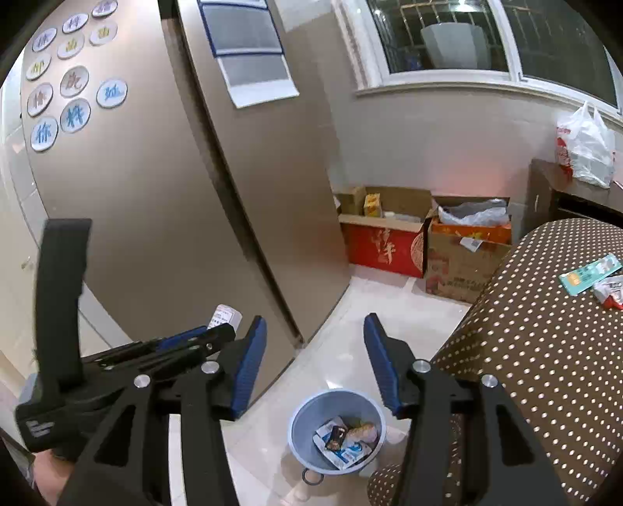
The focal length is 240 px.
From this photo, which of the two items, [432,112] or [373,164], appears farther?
[373,164]

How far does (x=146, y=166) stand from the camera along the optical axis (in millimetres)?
401

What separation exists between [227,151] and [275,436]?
0.95 meters

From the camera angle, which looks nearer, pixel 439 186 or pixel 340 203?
pixel 439 186

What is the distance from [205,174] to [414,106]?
93.1 cm

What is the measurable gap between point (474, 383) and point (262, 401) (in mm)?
964

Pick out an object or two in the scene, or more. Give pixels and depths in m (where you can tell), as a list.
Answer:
- brown dotted cloth (545, 350)
- bottle (225, 314): 0.195 m
- red-white wrapper (611, 292)
- blue ring (312, 477)
- bin (300, 413): 0.549 m
- teal packet (588, 274)

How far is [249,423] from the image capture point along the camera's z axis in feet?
2.47

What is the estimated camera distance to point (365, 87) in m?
0.91

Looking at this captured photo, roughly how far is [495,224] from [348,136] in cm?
85.5

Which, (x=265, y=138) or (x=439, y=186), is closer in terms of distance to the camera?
(x=265, y=138)

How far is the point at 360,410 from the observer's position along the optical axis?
1.965 feet

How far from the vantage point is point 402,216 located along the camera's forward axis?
121.3 centimetres

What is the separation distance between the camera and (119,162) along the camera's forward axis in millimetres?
347

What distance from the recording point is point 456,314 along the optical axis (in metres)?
0.92

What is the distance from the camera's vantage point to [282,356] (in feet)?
2.94

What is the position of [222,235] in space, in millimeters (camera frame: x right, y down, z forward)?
(-243, -67, 607)

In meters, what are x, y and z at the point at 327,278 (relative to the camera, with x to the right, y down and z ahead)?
(0.063, 0.081, 1.062)
